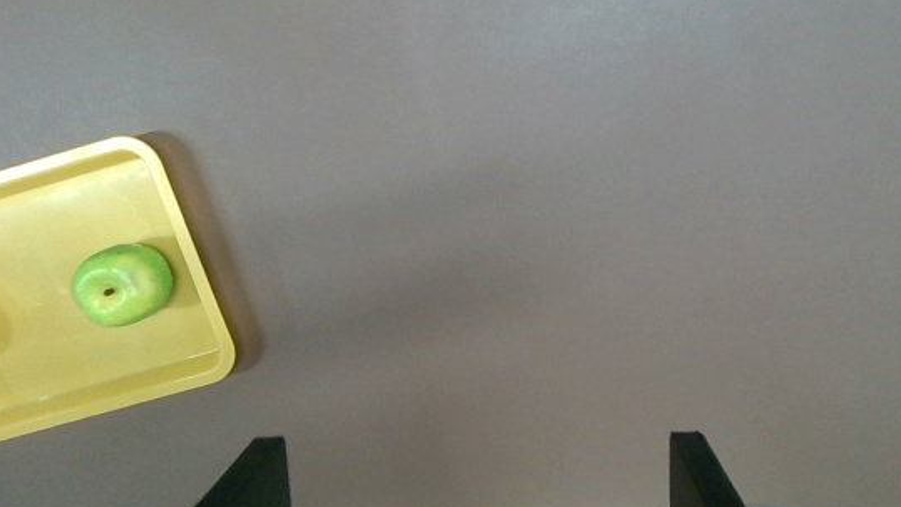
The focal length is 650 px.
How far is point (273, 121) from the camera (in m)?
0.636
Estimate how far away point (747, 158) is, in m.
0.641
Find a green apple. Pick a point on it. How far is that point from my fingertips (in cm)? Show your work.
Where the fingertips would meet: pixel (480, 445), depth ≈ 16.4 cm
Green apple: pixel (123, 283), depth ≈ 60.6 cm
Ahead = object depth − fingertip depth = 60.6 − 16.4 = 44.2 cm
Right of the fingertips ≈ -36.6 cm
Down from the fingertips ≈ 1.0 cm
Straight-line distance = √(ahead² + right² + down²) = √(44.2² + (-36.6)² + 1.0²) = 57.4 cm
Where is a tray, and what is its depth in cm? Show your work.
Location: (56, 367)
Edges: (45, 160), (112, 408)
Size in pixels = √((112 − 45)² + (408 − 160)²) = 257 px
Physical size ≈ 26.4 cm
Distance from the camera = focal length × physical size / size in pixels = 650 × 26.4 / 257 = 66.8 cm
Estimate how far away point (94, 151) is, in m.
0.612
